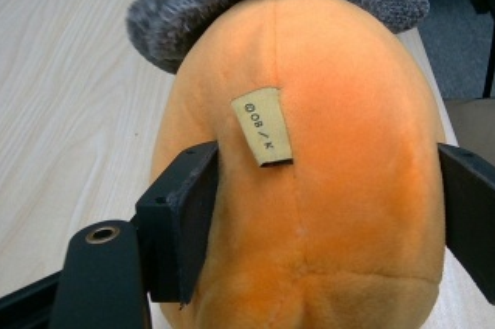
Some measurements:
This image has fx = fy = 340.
Q: The small tag at 266,126: how long? In centimeters, please. No need to be exact. Spell it out.
A: Two centimetres.
Q: For this image, determine the depth of the small tag at 266,126. In centimeters, please. No need to be exact. Spell it out.
A: Eight centimetres.
